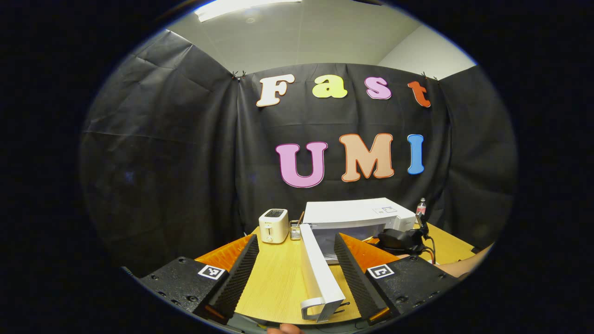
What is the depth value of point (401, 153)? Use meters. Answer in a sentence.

From the lens, point (401, 153) is about 0.789 meters away.

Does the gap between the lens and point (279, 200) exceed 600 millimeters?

Yes.

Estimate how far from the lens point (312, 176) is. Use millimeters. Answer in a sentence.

The estimated depth of point (312, 176) from the camera is 892 millimeters.

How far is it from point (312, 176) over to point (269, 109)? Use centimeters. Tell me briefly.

Straight-line distance, point (312, 176) to point (269, 109): 58.6 centimeters.

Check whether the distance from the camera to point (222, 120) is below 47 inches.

Yes.

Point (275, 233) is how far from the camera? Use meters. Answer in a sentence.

From where the picture was taken, point (275, 233) is about 0.672 meters away.

